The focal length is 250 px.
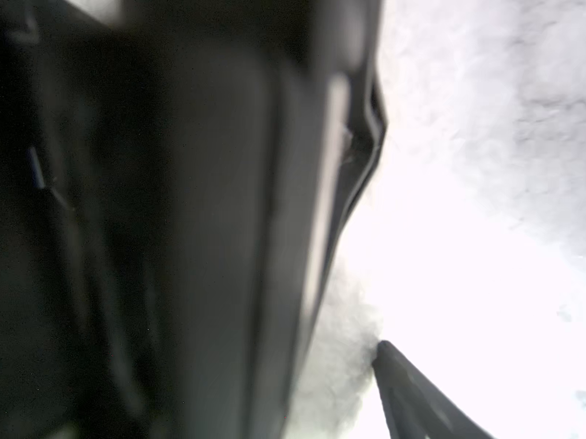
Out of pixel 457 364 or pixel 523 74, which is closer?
pixel 523 74

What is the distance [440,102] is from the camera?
3.63 inches

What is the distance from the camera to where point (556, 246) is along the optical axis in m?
0.106

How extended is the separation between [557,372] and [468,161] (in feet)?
0.311

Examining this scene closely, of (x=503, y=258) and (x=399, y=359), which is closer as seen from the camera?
(x=399, y=359)

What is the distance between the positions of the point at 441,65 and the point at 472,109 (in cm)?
1.8

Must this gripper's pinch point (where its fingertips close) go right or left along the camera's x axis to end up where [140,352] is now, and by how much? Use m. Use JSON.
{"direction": "left", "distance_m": 0.056}

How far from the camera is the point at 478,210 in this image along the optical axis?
0.331ft

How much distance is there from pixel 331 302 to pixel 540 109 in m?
0.099

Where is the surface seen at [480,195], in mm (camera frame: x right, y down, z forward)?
(70, -8, 100)

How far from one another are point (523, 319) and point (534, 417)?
0.044 metres

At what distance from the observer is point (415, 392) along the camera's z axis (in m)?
0.072

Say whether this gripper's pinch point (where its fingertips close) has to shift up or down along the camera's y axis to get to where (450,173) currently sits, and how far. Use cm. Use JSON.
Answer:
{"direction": "up", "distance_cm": 6.5}

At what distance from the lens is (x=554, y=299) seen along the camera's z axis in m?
0.111

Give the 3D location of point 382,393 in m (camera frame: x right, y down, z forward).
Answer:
(0.031, 0.057, 0.091)

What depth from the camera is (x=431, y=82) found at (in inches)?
3.57

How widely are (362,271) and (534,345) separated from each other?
79 millimetres

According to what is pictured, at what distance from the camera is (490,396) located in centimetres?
11.6

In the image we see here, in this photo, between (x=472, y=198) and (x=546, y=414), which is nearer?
(x=472, y=198)

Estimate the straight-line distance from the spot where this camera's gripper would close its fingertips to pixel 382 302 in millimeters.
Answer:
49

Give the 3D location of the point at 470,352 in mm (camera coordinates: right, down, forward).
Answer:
(73, 52, 112)

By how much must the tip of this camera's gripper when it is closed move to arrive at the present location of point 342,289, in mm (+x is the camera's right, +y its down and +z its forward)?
(29, -22, 8)

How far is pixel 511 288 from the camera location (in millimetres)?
109

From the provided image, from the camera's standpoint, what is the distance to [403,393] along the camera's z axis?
7.8 centimetres

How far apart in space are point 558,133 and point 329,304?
0.329 ft
